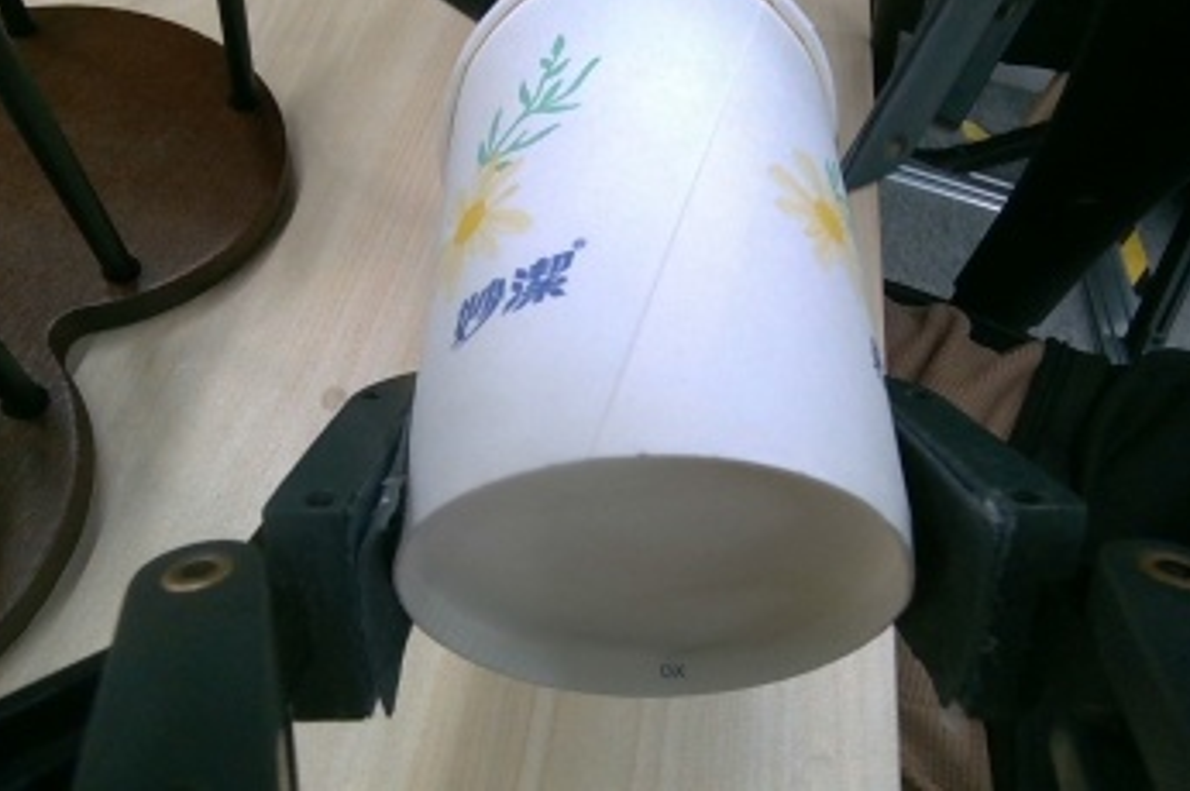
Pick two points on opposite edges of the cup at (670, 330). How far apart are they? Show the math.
Physical size ≈ 4.5 cm
Opposite edges: (428, 330), (875, 330)
Size in pixels = 875 - 428 = 447 px
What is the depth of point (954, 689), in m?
0.070
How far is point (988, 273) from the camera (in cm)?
42.7
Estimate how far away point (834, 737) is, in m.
0.168
